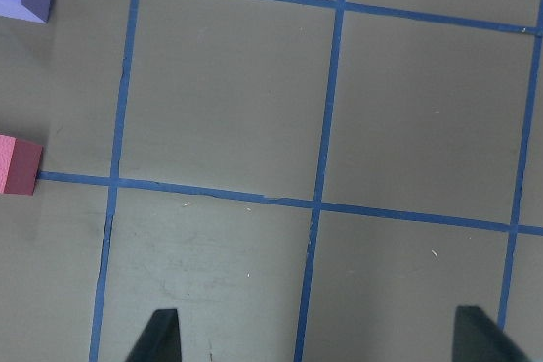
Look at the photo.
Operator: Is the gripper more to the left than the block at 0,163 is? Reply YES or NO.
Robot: NO
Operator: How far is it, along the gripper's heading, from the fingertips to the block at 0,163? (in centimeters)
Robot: 31.4 centimeters from the fingertips.
